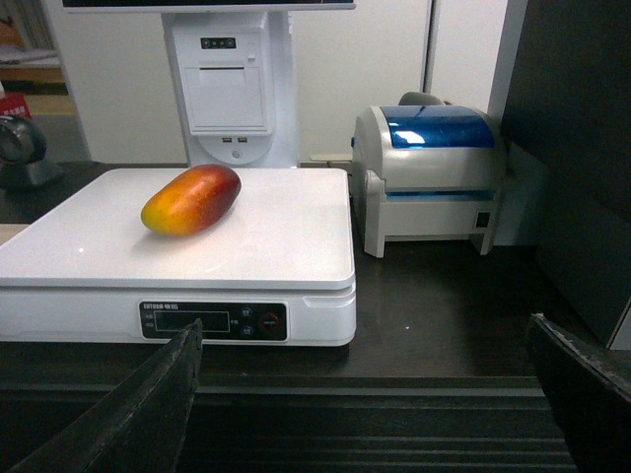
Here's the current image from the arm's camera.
Query: When you look at this picture and think about how far things are from the camera, which would you say is nearer, the mango at pixel (198, 197) or the white printer at pixel (428, 162)? Tell me briefly.
Result: The mango is nearer the lens.
Query: Could a parallel gripper set to 4 cm close around the mango at pixel (198, 197)? True or false?
Result: false
